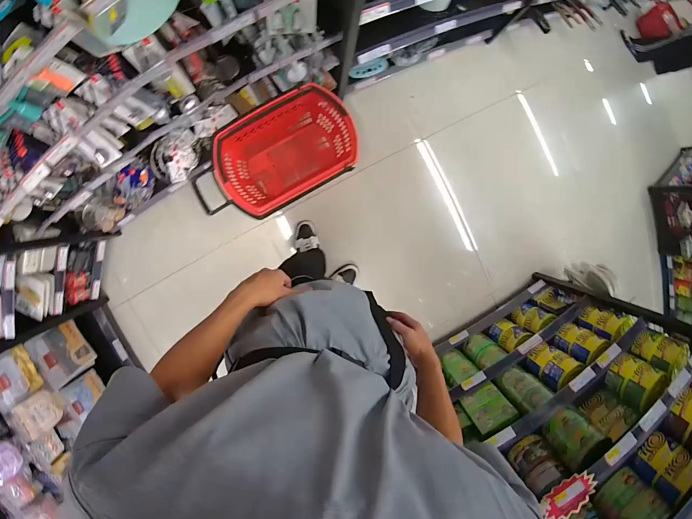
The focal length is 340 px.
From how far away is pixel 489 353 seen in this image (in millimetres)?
1173

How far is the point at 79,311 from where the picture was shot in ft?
3.772

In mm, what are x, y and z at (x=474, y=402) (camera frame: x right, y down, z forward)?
(432, 476, 985)

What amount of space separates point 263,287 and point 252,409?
0.307 metres

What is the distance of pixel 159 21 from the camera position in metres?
0.424

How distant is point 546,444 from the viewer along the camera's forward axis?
2.310 feet

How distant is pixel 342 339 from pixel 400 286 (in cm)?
114.5

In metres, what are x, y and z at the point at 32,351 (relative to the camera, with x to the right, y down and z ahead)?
(-1.101, 0.370, 0.777)

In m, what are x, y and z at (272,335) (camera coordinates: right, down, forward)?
(-0.109, 0.116, 0.489)

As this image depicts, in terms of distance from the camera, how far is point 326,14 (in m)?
0.674

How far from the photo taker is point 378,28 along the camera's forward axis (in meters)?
1.016

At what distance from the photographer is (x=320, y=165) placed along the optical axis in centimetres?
134.7

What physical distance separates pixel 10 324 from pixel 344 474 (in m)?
1.128

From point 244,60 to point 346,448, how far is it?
129.4 cm

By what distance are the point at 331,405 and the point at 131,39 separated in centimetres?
69.4

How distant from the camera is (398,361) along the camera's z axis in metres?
0.512

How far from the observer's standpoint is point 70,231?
951 millimetres
